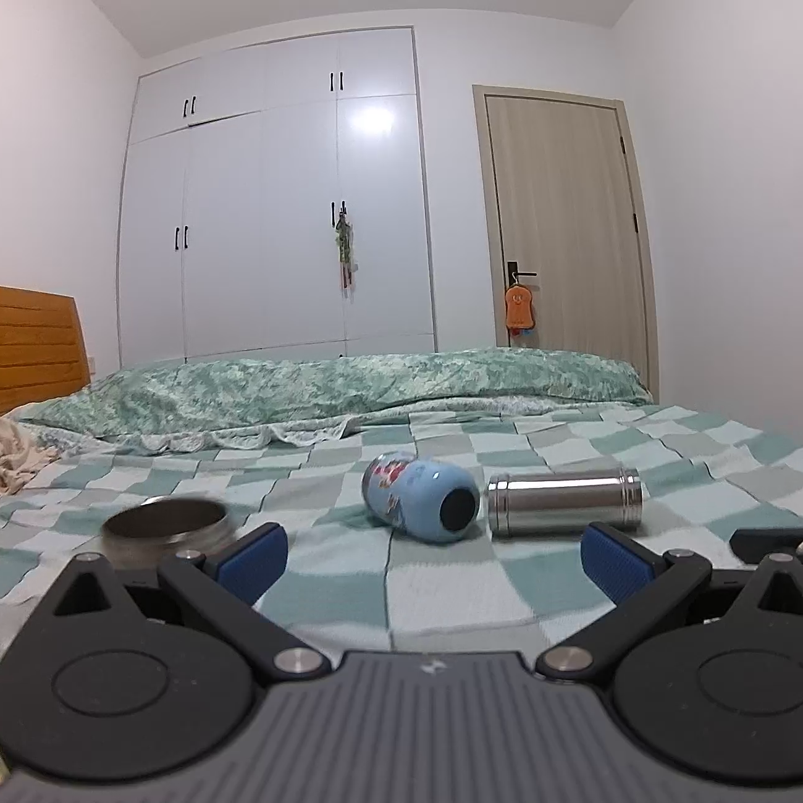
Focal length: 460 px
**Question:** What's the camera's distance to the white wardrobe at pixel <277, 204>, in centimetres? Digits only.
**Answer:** 209.3

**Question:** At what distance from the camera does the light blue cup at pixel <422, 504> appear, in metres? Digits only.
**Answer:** 0.430

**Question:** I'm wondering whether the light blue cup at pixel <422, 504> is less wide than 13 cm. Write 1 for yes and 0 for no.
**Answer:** 1

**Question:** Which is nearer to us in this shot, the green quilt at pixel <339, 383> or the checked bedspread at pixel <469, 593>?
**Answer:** checked bedspread

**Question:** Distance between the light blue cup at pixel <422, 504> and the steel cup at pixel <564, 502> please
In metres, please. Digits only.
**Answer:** 0.136

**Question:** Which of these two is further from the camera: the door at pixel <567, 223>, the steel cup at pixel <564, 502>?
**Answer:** door

